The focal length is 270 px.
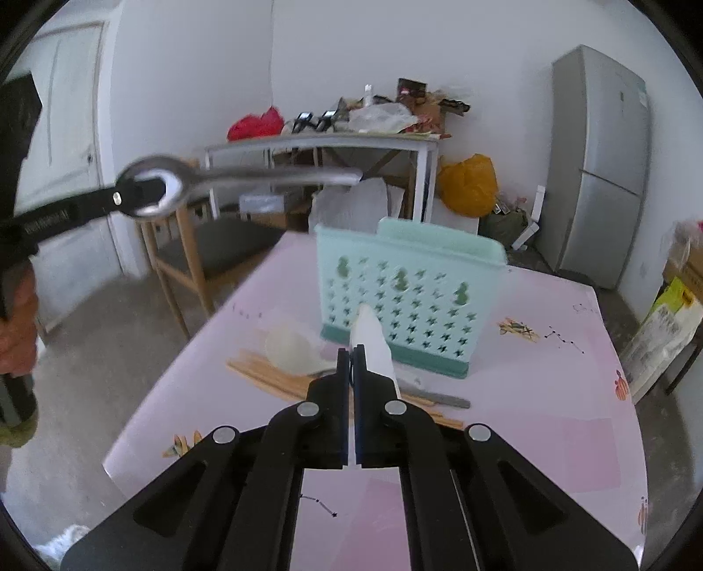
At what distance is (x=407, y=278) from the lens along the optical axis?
24.4cm

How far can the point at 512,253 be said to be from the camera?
1.685m

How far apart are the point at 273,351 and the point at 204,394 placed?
0.093 meters

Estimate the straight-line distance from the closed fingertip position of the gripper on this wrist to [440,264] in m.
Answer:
0.135

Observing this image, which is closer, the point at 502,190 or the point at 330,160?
the point at 502,190

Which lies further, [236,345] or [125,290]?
[125,290]

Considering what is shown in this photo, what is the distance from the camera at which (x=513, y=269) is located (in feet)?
1.612

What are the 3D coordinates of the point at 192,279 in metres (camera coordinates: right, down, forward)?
(-0.395, -0.028, 0.608)

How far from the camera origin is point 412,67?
1.491m

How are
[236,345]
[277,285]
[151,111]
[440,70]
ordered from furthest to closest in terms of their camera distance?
1. [440,70]
2. [151,111]
3. [277,285]
4. [236,345]

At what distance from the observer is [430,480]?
48 mm

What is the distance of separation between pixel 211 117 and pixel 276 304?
6.421ft

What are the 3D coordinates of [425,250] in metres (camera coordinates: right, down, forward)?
(0.066, -0.034, 0.222)

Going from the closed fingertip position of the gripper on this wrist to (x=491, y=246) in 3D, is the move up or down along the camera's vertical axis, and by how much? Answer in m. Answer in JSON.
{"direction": "up", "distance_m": 0.079}

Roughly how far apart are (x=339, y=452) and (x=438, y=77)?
225.3 cm

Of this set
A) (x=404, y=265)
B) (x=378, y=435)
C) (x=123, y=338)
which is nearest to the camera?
(x=378, y=435)

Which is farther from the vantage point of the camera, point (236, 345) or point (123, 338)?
point (123, 338)

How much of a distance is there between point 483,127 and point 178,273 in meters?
2.081

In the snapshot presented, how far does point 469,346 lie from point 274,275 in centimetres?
33.7

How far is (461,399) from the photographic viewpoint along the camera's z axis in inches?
9.71

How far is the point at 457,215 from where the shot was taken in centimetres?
157.2

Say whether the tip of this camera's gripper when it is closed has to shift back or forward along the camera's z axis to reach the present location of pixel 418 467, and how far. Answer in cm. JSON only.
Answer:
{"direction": "back", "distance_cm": 7.6}

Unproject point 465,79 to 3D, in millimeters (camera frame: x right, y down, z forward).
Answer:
(872, -1557, 1400)

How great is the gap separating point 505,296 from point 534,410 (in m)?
0.231

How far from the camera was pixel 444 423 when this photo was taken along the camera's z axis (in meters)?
0.222

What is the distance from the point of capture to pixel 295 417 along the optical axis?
72mm

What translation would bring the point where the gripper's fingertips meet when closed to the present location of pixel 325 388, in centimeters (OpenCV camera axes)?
(-0.9, -0.2, -3.8)
